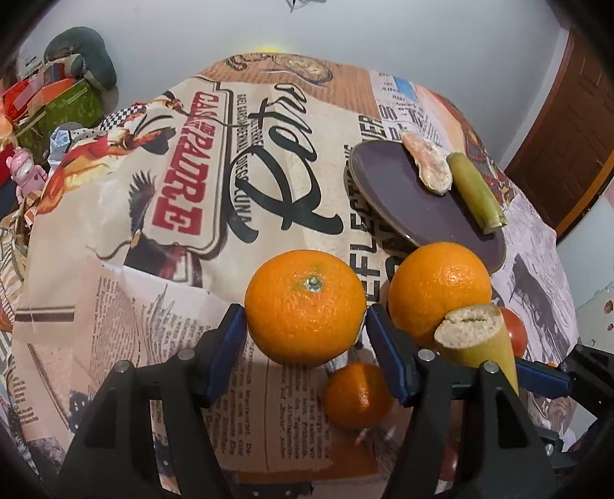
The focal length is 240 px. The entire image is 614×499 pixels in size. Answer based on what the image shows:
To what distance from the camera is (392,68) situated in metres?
0.977

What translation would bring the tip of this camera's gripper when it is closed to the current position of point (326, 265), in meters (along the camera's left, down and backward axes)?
(-0.010, -0.026, 0.014)

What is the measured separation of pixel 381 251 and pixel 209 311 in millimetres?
129

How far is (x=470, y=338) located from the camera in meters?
0.079

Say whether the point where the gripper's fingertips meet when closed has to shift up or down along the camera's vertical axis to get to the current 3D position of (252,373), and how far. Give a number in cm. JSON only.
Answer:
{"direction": "down", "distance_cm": 3.3}

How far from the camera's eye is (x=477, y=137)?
421mm

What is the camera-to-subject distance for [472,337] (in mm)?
78

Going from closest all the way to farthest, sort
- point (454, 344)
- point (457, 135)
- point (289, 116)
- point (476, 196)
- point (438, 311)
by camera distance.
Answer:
point (454, 344)
point (438, 311)
point (476, 196)
point (289, 116)
point (457, 135)

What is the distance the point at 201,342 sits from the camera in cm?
8.1

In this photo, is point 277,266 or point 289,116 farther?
point 289,116

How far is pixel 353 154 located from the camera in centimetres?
21.3

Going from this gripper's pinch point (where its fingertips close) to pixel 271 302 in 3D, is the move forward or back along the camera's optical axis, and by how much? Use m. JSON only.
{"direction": "back", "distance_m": 0.028}

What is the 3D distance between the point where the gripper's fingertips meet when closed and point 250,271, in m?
0.047

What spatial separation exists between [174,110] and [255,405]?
1.013 ft

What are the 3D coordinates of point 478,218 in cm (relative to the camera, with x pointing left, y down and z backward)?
(-18.4, -3.1, -20.5)

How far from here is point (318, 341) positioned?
9.8cm

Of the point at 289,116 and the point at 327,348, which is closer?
the point at 327,348

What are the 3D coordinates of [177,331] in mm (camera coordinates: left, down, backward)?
(68, 43, -103)

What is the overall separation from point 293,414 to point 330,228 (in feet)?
0.422

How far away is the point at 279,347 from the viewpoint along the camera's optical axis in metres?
0.100

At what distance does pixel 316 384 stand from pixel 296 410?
0.76 inches

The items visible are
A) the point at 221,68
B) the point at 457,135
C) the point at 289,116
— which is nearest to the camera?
the point at 289,116

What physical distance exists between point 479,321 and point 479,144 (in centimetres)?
54.6

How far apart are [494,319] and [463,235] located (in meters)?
0.153

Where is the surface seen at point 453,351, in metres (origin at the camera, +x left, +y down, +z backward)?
(-0.064, 0.046, -0.081)

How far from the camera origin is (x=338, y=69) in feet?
1.389

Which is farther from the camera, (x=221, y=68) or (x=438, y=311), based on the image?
(x=221, y=68)
